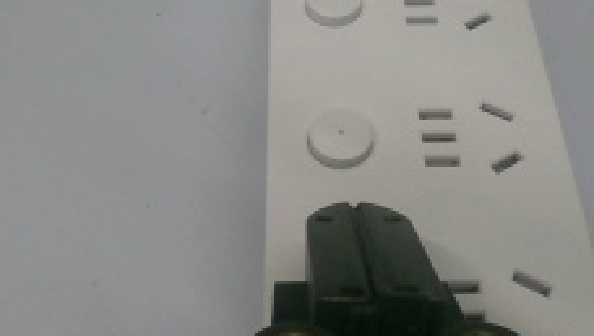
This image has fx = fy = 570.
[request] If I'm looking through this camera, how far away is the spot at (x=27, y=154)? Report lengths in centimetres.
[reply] around 16.6 centimetres
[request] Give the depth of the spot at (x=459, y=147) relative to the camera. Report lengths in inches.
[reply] around 4.5 inches
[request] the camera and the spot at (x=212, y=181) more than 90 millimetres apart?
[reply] yes
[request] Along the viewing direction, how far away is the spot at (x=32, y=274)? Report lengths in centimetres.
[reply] around 14.6 centimetres
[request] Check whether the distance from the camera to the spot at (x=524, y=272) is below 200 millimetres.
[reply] yes
